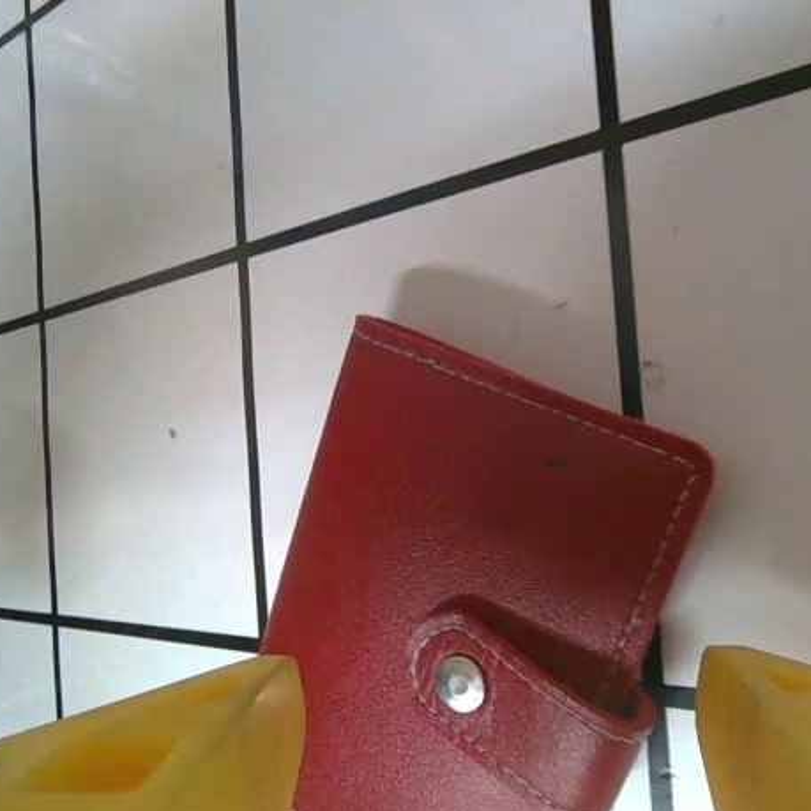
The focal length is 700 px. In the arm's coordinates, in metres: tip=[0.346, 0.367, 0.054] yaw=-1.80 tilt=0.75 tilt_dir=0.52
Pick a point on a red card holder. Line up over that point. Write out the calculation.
Red card holder: at (495, 522)
Where the gripper would land: (577, 648)
Gap right in the image ≈ -0.014 m
Gap up in the image ≈ 0.020 m
Image right, in the arm's axes = (cos(yaw), sin(yaw)) = (cos(-1.80), sin(-1.80)) = (-0.227, -0.974)
Image up, in the arm's axes = (-sin(yaw), cos(yaw)) = (0.974, -0.227)
Move = gap right × image right + gap up × image up = -0.014 × (-0.227, -0.974) + 0.020 × (0.974, -0.227) = (0.023, 0.009) m
Goal = tip + move = (0.346, 0.367) + (0.023, 0.009) = (0.369, 0.376) m
Distance to move = √(0.023² + 0.009²) = 0.025 m
Lined up to begin with (within 0.02 m)? 0.025 ≥ 0.02, so no
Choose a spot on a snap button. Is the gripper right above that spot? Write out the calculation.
Snap button: at (460, 684)
Where the gripper would land: (577, 648)
Gap right in the image ≈ -0.020 m
Gap up in the image ≈ -0.007 m
Image right, in the arm's axes = (cos(yaw), sin(yaw)) = (cos(-1.80), sin(-1.80)) = (-0.227, -0.974)
Image up, in the arm's axes = (-sin(yaw), cos(yaw)) = (0.974, -0.227)
Move = gap right × image right + gap up × image up = -0.020 × (-0.227, -0.974) + (-0.007) × (0.974, -0.227) = (-0.002, 0.021) m
Goal = tip + move = (0.346, 0.367) + (-0.002, 0.021) = (0.344, 0.388) m
Distance to move = √((-0.002)² + 0.021²) = 0.021 m
Lined up (within 0.02 m)? 0.021 ≥ 0.02, so no
